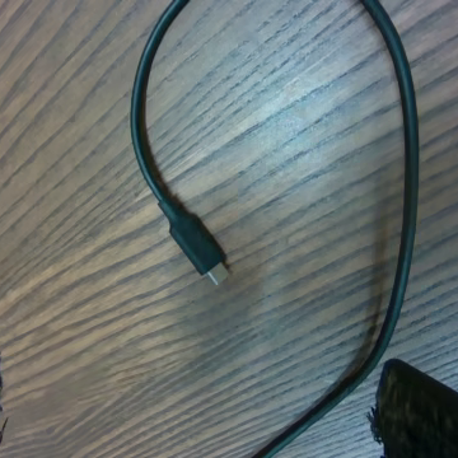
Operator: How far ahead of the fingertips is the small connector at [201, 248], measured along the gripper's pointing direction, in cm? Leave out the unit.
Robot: 7.9
